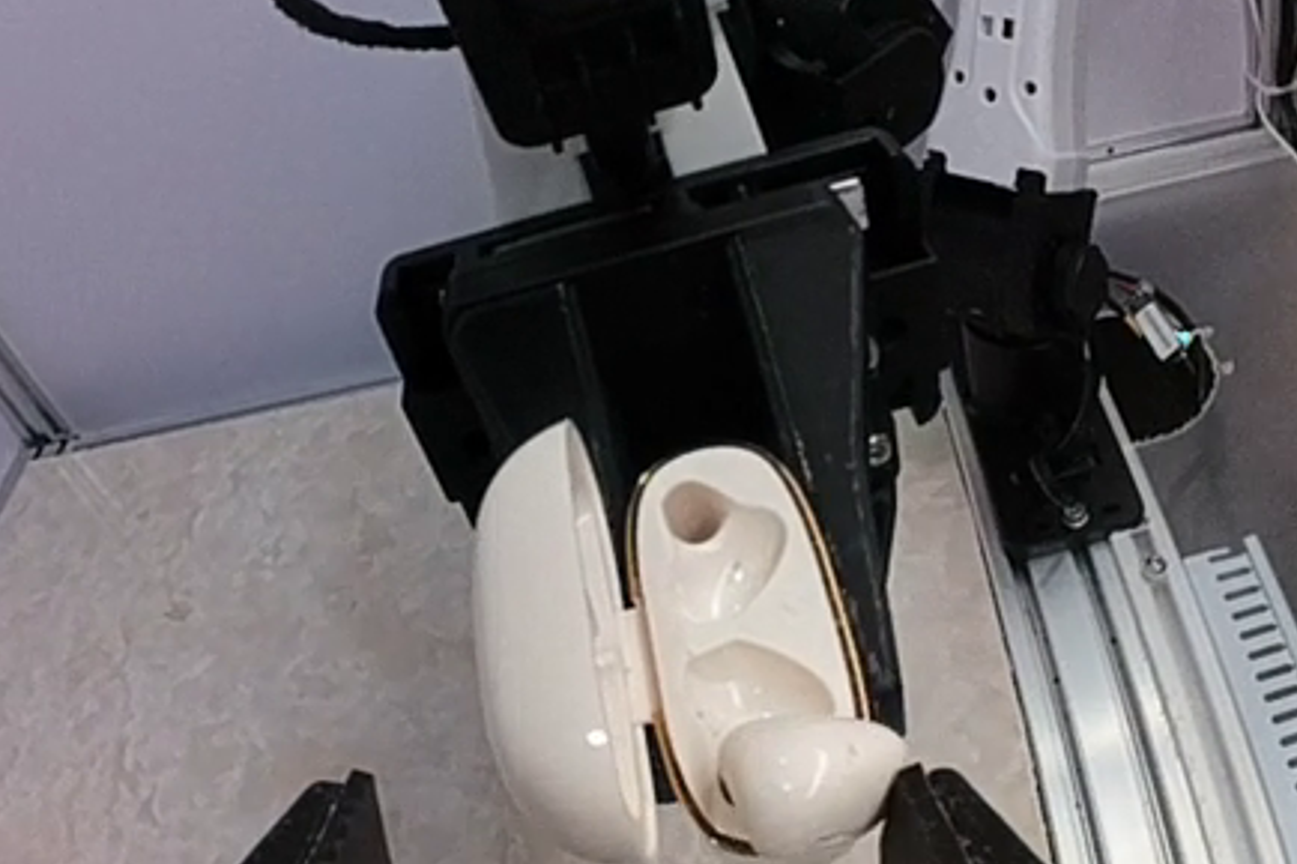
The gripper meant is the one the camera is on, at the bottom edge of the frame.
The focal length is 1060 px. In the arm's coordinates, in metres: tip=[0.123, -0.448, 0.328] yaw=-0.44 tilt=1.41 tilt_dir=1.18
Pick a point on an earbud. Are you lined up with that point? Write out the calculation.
Earbud: at (805, 778)
Spot straight below the gripper: (632, 826)
Gap right in the image: about 0.017 m
Gap up in the image: about 0.004 m
Image right, in the arm's axes = (cos(yaw), sin(yaw)) = (cos(-0.44), sin(-0.44)) = (0.905, -0.426)
Image up, in the arm's axes = (-sin(yaw), cos(yaw)) = (0.426, 0.905)
Move = gap right * image right + gap up * image up = 0.017 * (0.905, -0.426) + 0.004 * (0.426, 0.905) = (0.017, -0.004) m
Goal = tip + move = (0.123, -0.448) + (0.017, -0.004) = (0.140, -0.452) m
Distance to move = sqrt(0.017^2 + (-0.004)^2) = 0.017 m
Lined up (within 0.02 m)? 0.017 < 0.02, so yes
